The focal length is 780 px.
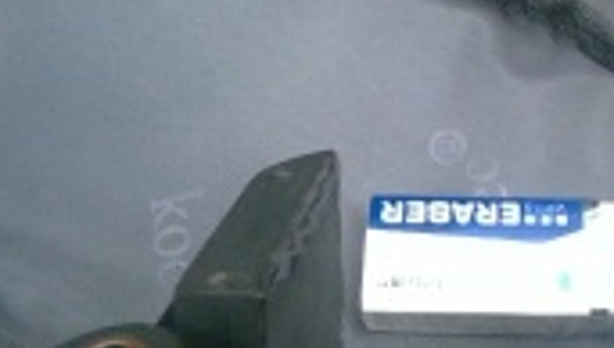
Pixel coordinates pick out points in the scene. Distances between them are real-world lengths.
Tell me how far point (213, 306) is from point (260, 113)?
0.212ft

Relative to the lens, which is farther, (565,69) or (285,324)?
(565,69)

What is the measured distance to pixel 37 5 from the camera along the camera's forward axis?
14.4 cm

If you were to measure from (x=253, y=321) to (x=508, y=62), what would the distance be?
0.078 metres

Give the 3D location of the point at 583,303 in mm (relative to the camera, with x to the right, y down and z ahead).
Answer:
(38, 18, 103)

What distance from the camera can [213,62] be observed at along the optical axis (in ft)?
0.447

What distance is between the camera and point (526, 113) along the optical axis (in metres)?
0.126

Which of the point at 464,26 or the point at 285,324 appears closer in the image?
the point at 285,324

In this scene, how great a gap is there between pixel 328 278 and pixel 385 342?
0.031m

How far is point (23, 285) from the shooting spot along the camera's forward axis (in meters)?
0.122

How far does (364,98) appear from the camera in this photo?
0.131 metres

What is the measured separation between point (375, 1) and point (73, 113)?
5.3 cm

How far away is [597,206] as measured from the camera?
0.107 meters

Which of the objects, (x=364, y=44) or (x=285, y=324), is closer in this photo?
(x=285, y=324)

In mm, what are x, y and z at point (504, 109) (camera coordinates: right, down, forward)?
(33, -11, 127)

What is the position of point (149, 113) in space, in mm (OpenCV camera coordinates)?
(-25, -10, 134)

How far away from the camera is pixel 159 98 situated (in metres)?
0.134

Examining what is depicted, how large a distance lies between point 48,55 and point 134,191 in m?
0.029

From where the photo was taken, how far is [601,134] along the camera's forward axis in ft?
0.402

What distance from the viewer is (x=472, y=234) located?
10.9 centimetres

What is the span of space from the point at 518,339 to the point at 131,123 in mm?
70
